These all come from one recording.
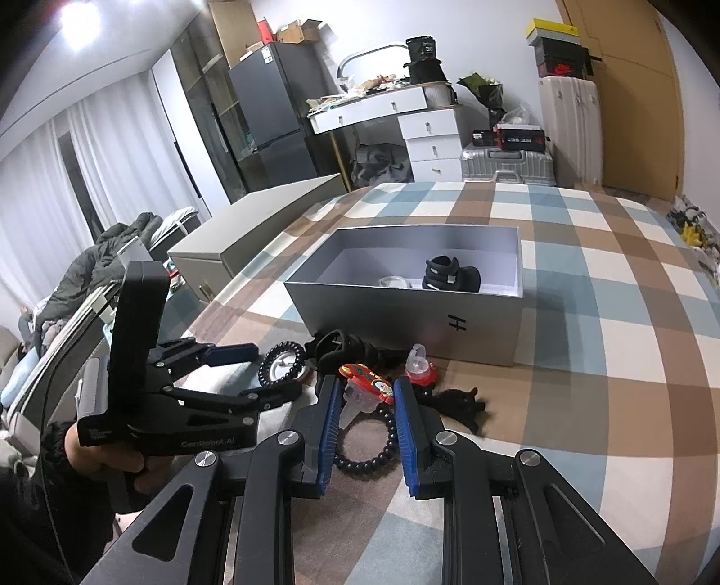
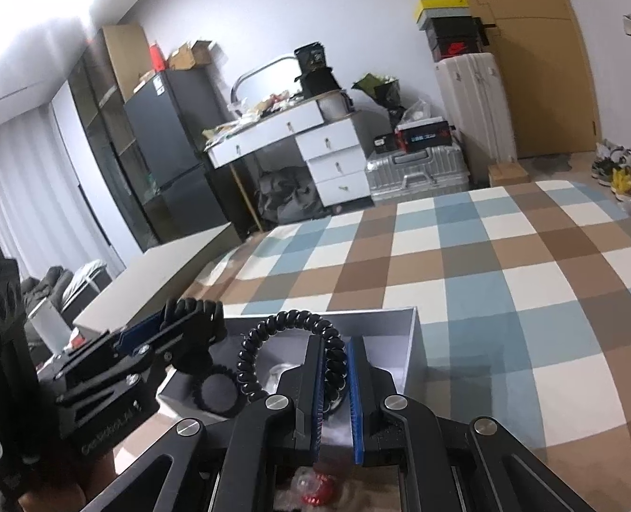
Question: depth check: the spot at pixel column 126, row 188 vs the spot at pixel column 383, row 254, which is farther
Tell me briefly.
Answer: I think the spot at pixel column 126, row 188.

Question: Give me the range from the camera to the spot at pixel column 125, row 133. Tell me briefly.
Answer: Its depth is about 76.8 inches.

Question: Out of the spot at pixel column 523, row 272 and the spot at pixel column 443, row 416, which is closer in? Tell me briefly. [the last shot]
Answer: The spot at pixel column 443, row 416 is closest.

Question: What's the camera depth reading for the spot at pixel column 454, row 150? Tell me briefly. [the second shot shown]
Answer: Somewhere near 44.1 inches.

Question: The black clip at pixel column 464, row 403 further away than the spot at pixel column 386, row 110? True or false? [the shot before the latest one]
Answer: false

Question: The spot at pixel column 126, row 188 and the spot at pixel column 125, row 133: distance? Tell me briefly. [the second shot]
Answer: I'd say 20.3 inches.

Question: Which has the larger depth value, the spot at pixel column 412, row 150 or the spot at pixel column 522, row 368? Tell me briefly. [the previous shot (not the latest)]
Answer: The spot at pixel column 412, row 150.

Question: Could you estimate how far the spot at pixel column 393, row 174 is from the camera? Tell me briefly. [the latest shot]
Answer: 50.6 inches.

